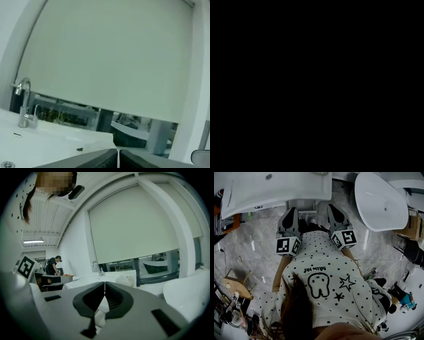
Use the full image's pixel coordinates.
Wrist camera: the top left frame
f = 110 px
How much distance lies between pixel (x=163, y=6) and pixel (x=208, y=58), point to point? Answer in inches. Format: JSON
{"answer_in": 30.0}
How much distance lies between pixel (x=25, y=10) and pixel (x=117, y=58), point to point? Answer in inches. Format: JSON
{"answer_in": 29.0}
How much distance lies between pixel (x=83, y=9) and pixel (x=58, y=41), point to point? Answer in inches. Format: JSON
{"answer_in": 13.3}
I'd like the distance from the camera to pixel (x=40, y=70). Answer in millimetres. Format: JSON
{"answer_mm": 768}
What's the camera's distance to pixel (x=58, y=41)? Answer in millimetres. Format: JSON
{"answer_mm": 804}
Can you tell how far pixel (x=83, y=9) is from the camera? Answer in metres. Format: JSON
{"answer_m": 0.855}
